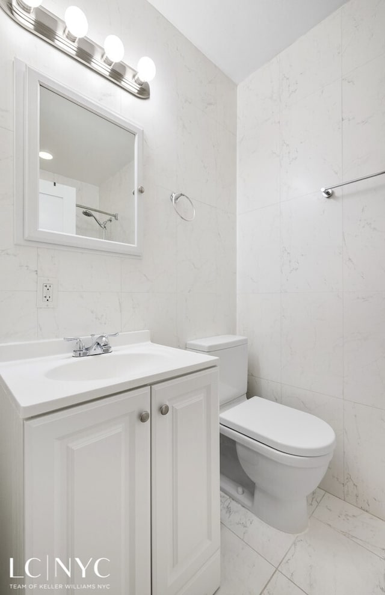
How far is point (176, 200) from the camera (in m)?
1.44
